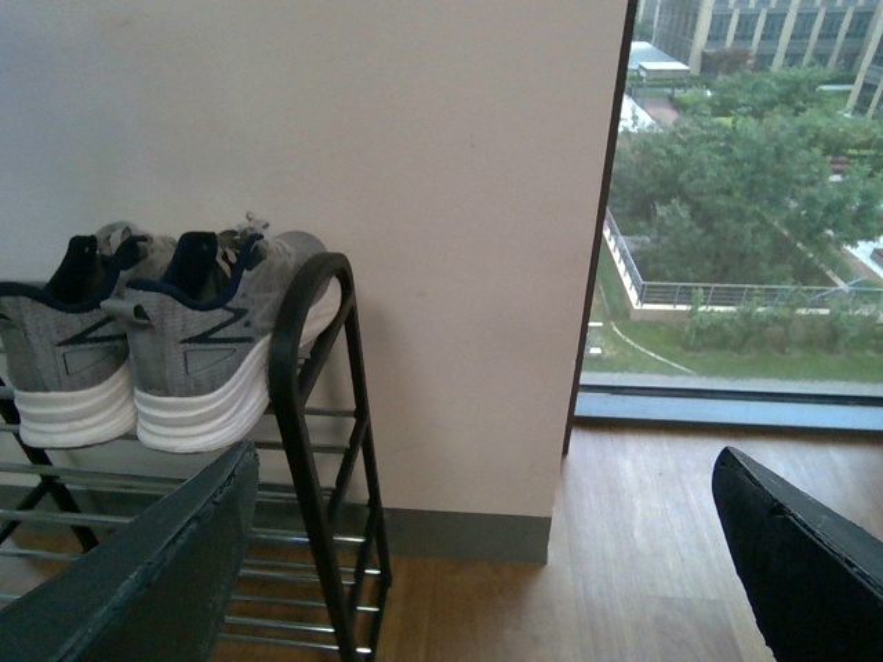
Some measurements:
**Question:** fingertips to the thick white sole seen at [69, 419] under 11 inches? (Y/N)
**Answer:** N

